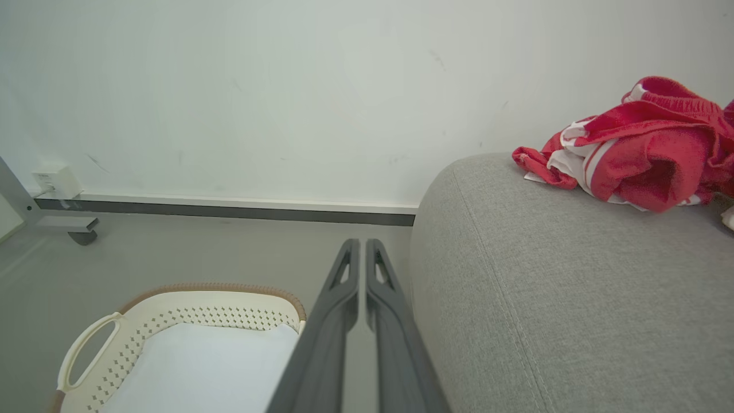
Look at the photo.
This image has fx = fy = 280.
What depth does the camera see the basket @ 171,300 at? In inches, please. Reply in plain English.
From where the picture was taken, the basket @ 171,300 is about 18.3 inches away.
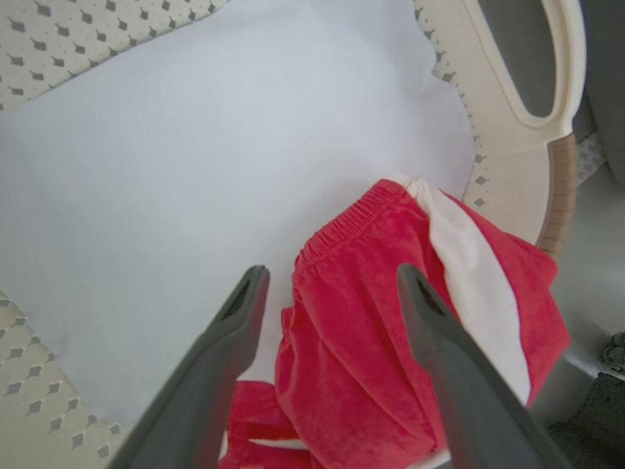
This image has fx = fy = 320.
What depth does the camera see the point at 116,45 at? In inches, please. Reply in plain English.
From where the picture was taken, the point at 116,45 is about 7.3 inches away.
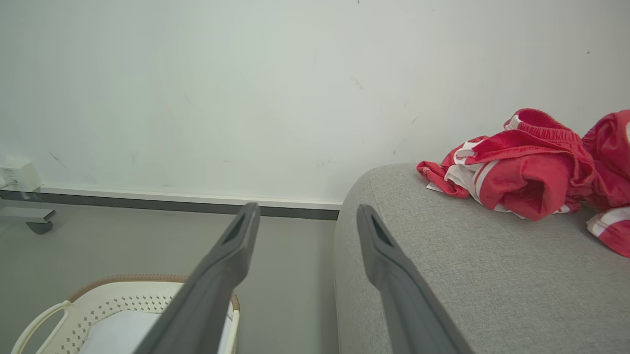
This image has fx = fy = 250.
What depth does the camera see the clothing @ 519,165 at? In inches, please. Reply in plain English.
From where the picture was taken, the clothing @ 519,165 is about 10.2 inches away.
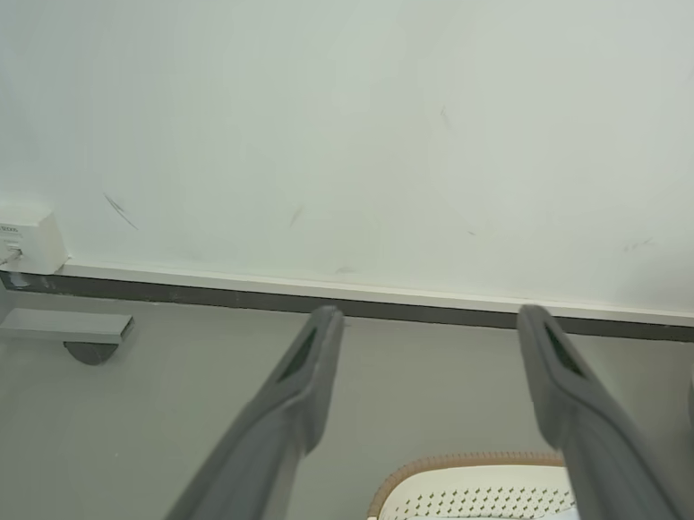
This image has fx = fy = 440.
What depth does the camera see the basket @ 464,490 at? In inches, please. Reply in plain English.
From where the picture was taken, the basket @ 464,490 is about 17.1 inches away.
